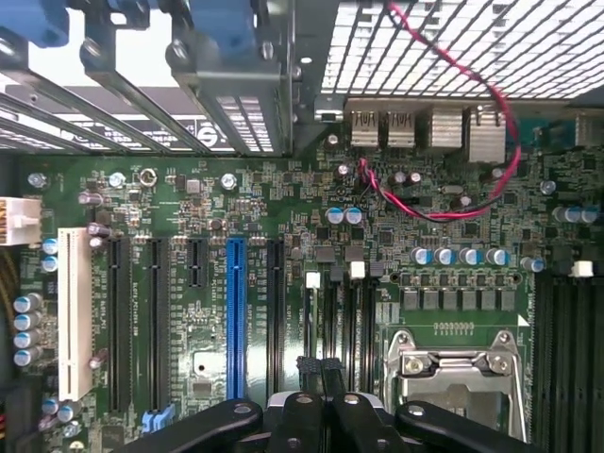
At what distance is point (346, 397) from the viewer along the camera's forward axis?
0.103 m

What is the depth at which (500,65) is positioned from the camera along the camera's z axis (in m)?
0.128

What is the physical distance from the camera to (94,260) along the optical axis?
0.196 meters

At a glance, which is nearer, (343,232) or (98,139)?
(98,139)

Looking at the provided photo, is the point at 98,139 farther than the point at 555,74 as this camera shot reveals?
Yes

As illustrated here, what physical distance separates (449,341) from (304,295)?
83 mm

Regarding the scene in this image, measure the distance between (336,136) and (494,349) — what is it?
0.143 m

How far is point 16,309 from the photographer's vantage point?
187 mm

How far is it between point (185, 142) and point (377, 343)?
0.142m

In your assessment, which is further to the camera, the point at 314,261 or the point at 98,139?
the point at 314,261

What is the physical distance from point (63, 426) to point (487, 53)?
0.261 metres

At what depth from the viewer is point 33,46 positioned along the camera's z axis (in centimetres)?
8.7

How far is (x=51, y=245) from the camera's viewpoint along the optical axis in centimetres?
18.8

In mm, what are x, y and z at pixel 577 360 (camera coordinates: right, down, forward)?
(149, 70, 198)

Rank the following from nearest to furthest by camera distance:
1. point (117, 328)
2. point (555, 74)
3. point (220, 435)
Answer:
point (220, 435), point (555, 74), point (117, 328)

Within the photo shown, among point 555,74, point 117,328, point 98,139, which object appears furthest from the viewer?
point 117,328

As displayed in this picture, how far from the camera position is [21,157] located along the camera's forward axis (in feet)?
0.638

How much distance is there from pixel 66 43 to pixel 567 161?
232mm

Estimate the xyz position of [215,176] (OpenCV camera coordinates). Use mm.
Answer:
(-45, -29, 197)

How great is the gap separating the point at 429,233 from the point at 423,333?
5.4cm

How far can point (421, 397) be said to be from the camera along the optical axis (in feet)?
0.652

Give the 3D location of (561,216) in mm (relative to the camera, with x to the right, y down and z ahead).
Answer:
(139, -8, 197)

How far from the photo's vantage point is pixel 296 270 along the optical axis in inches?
7.82
